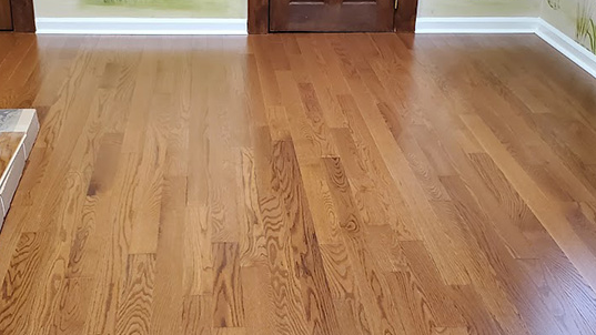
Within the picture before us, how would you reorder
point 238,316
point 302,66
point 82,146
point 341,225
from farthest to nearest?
point 302,66
point 82,146
point 341,225
point 238,316

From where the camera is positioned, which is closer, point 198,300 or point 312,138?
point 198,300

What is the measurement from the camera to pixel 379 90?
3879 millimetres

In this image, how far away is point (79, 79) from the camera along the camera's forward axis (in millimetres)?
3911

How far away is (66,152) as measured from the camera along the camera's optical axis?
3.13 m

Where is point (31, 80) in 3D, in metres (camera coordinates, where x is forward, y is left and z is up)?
(3.89, 1.21, 0.40)

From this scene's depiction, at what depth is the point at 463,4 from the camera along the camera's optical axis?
4.80m

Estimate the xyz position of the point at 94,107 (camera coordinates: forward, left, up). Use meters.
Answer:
(3.58, 0.85, 0.25)

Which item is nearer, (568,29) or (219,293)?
(219,293)

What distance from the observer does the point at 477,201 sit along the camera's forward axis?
2.86 metres

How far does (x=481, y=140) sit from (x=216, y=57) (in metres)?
1.55

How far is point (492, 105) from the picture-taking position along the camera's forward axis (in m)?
3.72

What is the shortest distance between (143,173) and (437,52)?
2034 mm

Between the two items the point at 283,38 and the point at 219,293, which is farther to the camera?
the point at 283,38

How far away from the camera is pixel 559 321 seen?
7.31 feet

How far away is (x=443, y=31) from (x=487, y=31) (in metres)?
0.25

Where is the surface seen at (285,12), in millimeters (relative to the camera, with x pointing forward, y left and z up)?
(4698, 67, 846)

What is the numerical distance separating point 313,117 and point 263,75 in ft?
1.94

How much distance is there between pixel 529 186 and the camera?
9.76 ft

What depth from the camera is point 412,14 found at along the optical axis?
15.7ft

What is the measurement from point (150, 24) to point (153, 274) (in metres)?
2.54

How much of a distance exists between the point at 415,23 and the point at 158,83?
64.1 inches

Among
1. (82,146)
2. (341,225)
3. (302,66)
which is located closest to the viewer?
(341,225)
